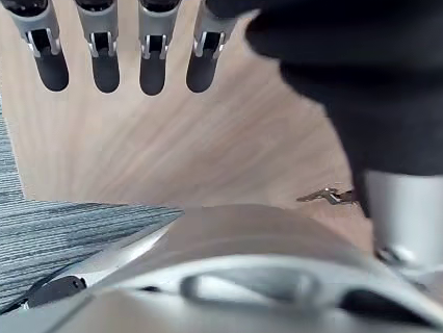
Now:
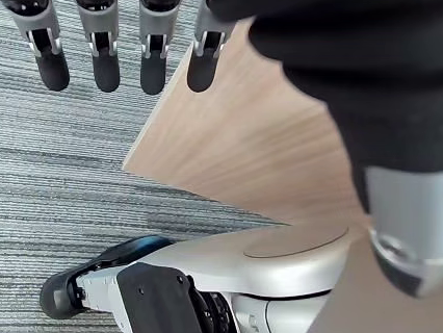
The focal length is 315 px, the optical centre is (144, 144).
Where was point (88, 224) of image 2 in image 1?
[6, 261]
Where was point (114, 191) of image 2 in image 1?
[28, 221]
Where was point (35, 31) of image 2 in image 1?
on the gripper
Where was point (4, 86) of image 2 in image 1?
out of view
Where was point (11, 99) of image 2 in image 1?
out of view
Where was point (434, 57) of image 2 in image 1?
on the gripper
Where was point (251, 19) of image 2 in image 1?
on the gripper
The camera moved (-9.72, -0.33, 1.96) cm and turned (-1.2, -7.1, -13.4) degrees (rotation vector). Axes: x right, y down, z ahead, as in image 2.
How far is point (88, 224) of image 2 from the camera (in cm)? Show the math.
In image 1: (6, 261)
Lens distortion: small
Corrected for the turn = (6, 261) rotated by (1.2, 7.1, 13.4) degrees = (30, 219)
Parallax in x = 30 - 88 = -58 px
Pixels from centre = 30 - 144 = -114 px
Depth = (focal length × move right - pixels from centre × move ahead) / parallax = (315 × (-9.72) - (-114) × 1.96) / (-58) = (-3061.8 - (-223.44)) / (-58) = -2838.36 / (-58) = 48.9 cm
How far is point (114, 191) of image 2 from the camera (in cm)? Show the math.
In image 1: (28, 221)
Lens distortion: small
Corrected for the turn = (28, 221) rotated by (1.2, 7.1, 13.4) degrees = (58, 188)
Parallax in x = 58 - 114 = -56 px
Pixels from centre = 58 - 144 = -86 px
Depth = (focal length × move right - pixels from centre × move ahead) / parallax = (315 × (-9.72) - (-86) × 1.96) / (-56) = (-3061.8 - (-168.56)) / (-56) = -2893.24 / (-56) = 51.7 cm
